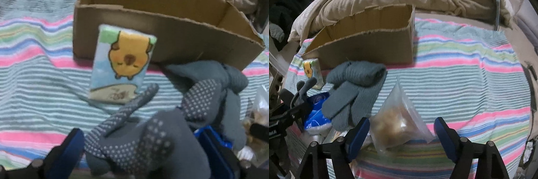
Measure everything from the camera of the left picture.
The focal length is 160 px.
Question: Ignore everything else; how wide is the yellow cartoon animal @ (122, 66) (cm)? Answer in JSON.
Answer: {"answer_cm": 3.2}

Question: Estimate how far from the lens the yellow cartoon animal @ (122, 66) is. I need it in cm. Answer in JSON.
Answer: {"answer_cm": 12.3}

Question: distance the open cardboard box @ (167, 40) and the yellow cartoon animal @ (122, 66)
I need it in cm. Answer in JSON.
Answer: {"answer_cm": 5.8}

